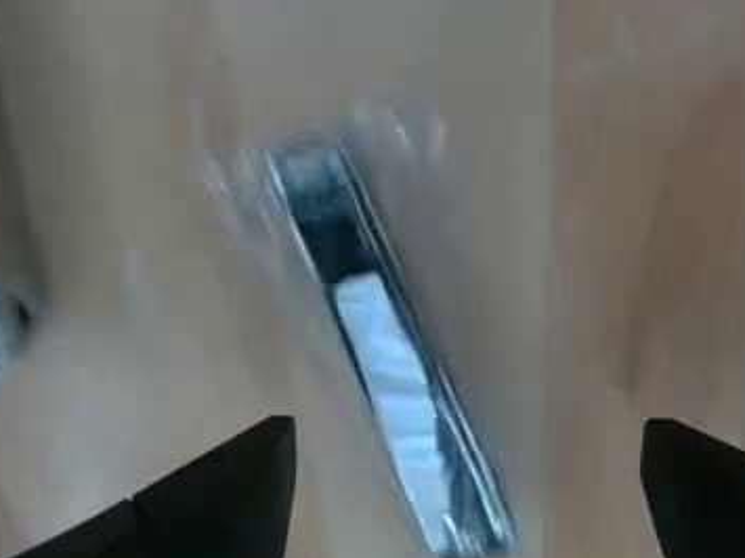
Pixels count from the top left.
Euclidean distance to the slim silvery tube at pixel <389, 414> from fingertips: 15 millimetres
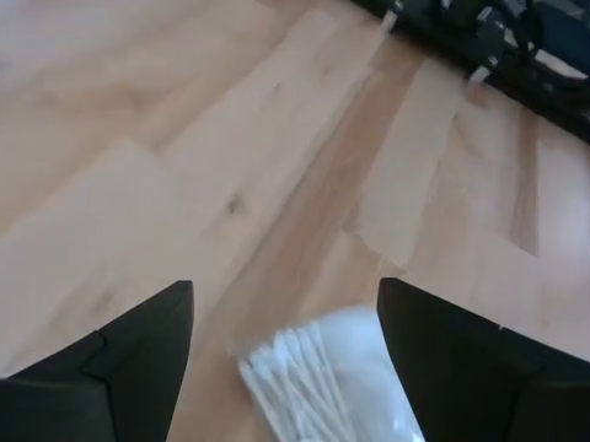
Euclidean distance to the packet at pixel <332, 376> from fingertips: 72 millimetres
